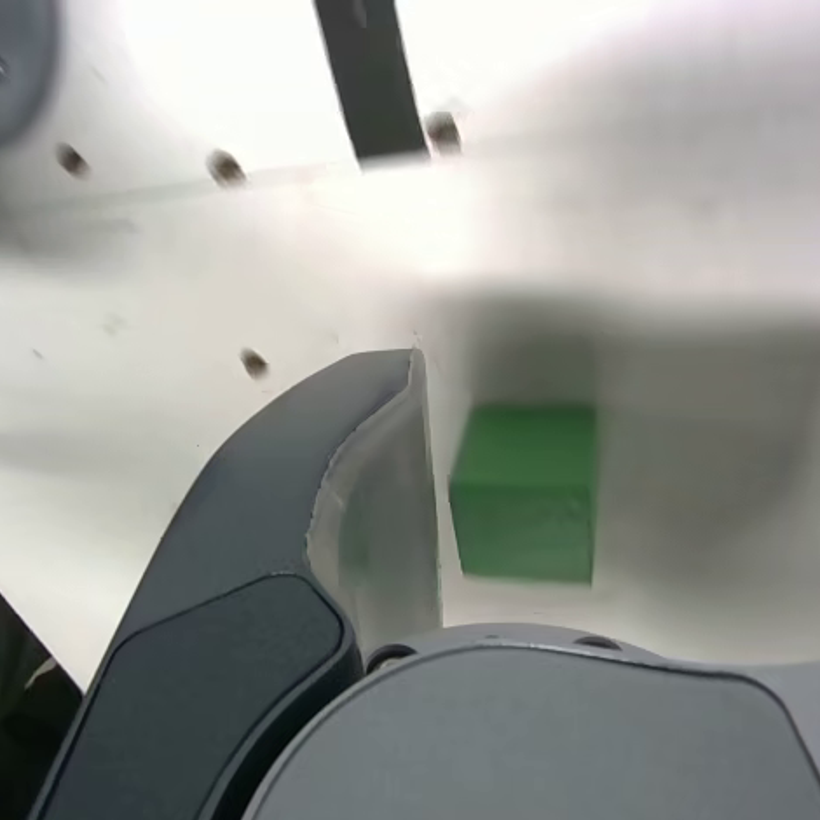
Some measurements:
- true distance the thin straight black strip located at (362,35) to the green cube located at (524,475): 12 cm
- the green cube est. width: 4 cm
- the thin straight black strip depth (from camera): 16 cm
